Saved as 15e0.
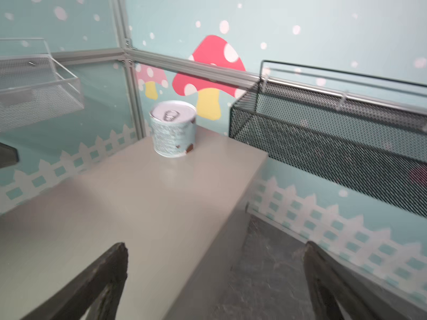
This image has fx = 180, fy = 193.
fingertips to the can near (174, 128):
0.20 meters
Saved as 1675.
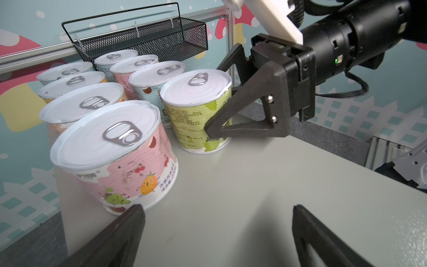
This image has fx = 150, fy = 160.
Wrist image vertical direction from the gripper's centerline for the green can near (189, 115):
up
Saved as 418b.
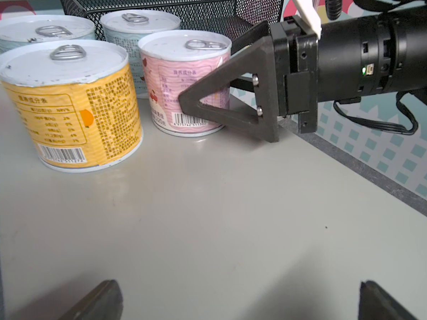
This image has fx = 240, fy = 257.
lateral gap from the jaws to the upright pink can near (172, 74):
left: 0.05 meters
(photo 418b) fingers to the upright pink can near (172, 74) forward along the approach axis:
0.12 meters
